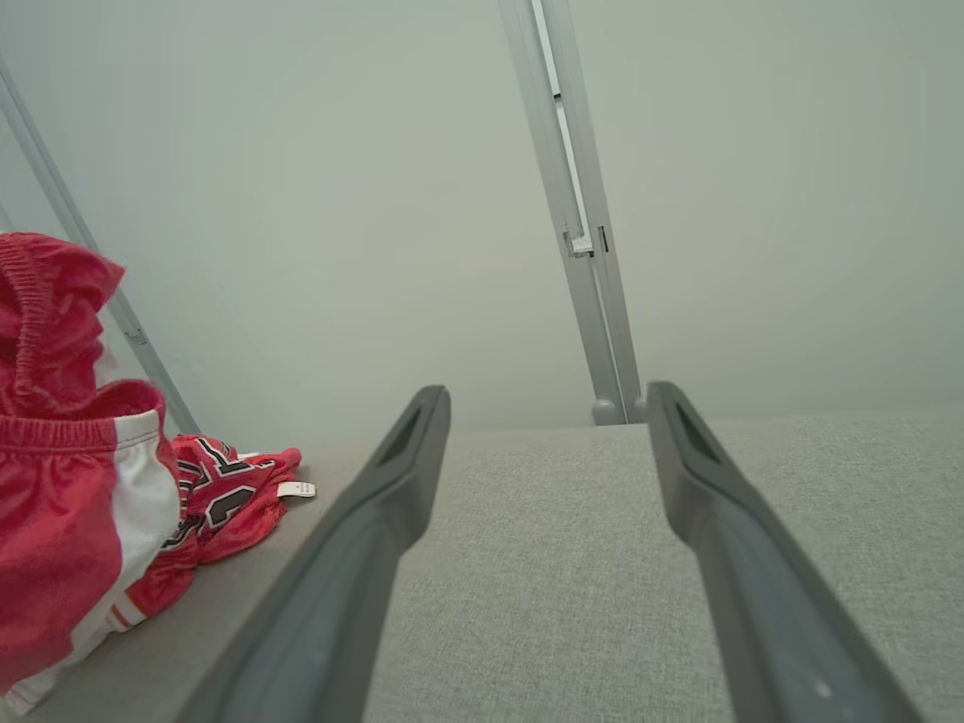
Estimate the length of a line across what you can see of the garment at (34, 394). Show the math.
Physical size ~ 23.9 cm
Edges: (34, 234), (34, 675)
Size in pixels = 675 - 234 = 441 px
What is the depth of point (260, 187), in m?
0.818
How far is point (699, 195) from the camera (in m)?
0.609
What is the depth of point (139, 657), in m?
0.331
